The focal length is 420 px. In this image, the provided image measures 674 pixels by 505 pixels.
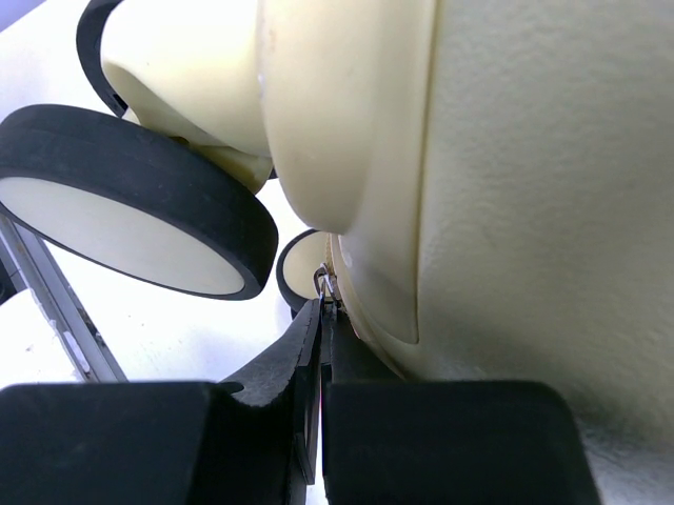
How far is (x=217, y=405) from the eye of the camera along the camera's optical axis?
35 mm

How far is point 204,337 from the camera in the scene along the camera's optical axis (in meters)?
0.246

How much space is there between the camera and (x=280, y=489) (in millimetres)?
63

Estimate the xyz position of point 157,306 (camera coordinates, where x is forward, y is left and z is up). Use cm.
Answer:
(26.0, 11.7, -3.5)

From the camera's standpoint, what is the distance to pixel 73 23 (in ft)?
1.423

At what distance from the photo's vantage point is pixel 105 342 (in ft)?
0.850

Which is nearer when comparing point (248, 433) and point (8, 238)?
point (248, 433)

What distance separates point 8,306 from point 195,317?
0.160 m

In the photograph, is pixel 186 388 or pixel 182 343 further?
pixel 182 343

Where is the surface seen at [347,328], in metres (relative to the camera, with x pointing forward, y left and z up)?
(0.113, -0.002, -0.021)

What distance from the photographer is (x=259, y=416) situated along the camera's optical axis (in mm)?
40

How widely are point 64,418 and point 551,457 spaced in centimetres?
3.6

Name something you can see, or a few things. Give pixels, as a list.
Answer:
- large black-and-cream wheel (126, 199)

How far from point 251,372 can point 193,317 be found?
0.185m

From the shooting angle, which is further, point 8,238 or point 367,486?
point 8,238

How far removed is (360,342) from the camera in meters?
0.102

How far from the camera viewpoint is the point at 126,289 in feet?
0.886

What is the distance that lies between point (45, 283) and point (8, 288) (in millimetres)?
27
